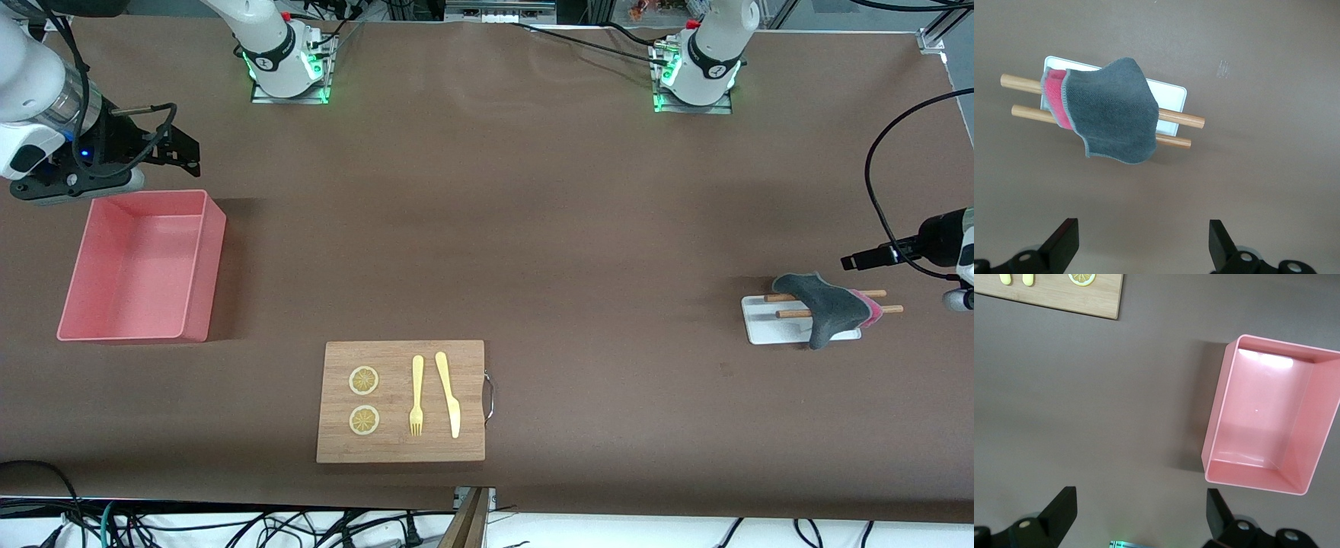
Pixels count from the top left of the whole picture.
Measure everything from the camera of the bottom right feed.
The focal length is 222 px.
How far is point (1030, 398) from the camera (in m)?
0.547
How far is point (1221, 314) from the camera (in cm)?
50.4
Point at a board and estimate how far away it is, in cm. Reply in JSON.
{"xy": [1060, 297], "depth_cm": 48.4}
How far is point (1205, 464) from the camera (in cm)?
51.4
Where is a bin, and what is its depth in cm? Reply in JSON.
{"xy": [1215, 422], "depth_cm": 48.2}
